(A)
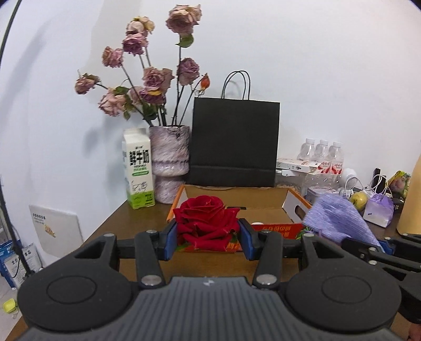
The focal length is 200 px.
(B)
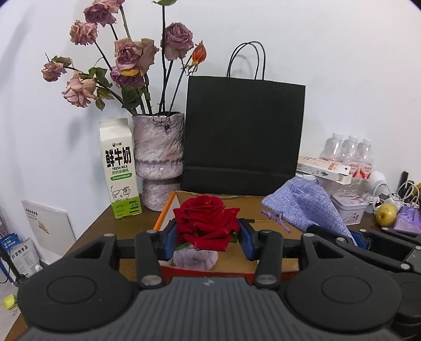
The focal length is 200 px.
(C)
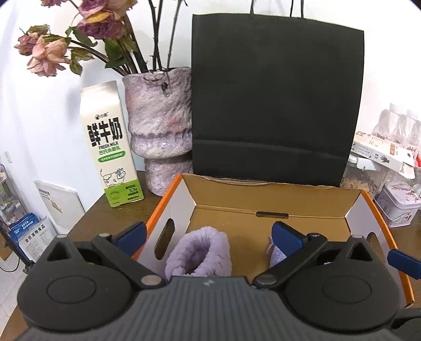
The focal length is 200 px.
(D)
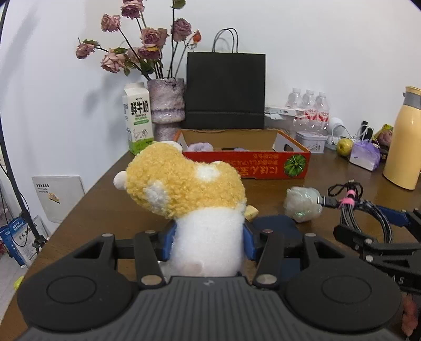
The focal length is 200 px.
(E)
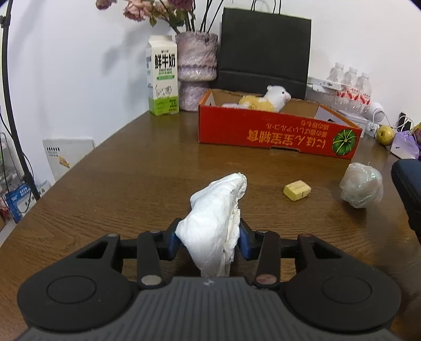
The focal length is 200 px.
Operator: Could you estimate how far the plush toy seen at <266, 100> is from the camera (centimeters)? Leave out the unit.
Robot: 44
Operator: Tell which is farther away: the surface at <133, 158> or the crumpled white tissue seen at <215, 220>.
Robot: surface at <133, 158>
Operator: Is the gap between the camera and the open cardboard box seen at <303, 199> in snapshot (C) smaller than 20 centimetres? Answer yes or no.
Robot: No
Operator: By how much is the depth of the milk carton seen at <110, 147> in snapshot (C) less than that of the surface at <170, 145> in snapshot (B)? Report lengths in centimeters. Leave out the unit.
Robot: 12
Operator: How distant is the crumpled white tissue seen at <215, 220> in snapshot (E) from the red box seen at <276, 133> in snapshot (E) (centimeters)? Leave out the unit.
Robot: 26
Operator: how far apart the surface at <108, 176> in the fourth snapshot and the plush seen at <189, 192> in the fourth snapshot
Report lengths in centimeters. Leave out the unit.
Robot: 43
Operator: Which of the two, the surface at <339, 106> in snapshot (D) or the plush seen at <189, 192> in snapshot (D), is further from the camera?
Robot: surface at <339, 106> in snapshot (D)
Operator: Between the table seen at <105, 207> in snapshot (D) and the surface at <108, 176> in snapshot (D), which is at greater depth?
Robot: surface at <108, 176> in snapshot (D)
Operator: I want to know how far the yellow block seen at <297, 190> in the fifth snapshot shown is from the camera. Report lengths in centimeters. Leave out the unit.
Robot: 22
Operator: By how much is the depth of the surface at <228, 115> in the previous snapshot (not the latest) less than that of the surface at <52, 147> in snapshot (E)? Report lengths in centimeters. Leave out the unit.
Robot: 21
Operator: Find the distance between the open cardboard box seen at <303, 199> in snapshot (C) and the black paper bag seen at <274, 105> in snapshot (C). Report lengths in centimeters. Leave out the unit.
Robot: 16
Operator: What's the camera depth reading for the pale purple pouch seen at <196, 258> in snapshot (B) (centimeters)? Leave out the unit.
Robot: 29
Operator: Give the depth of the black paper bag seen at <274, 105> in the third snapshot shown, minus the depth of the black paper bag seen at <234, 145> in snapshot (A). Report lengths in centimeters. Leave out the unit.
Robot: -31
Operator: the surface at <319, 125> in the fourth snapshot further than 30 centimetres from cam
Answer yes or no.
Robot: Yes
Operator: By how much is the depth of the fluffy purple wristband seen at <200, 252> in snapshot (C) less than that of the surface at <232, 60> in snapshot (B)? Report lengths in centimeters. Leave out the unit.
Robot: 22
